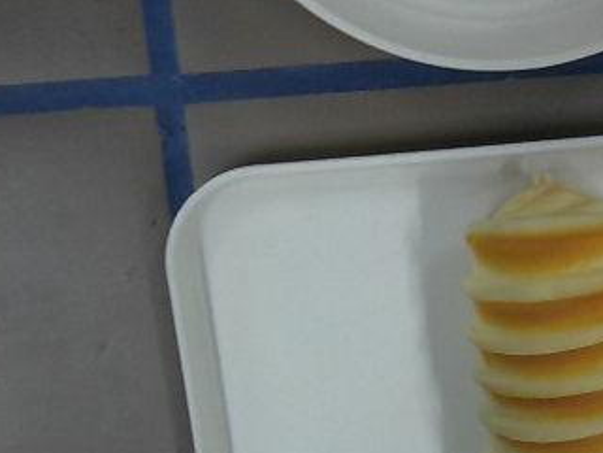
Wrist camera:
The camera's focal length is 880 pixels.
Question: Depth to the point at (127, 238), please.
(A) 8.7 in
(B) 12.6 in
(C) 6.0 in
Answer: (B)

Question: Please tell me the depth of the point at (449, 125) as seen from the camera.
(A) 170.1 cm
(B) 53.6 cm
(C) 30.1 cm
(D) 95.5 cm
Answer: (C)

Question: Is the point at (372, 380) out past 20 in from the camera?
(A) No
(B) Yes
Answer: (A)

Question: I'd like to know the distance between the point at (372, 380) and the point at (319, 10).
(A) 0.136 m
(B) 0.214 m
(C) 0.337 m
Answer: (A)

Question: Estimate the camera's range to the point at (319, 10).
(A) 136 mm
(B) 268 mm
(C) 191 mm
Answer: (B)

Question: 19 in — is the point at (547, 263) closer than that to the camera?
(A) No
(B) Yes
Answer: (B)

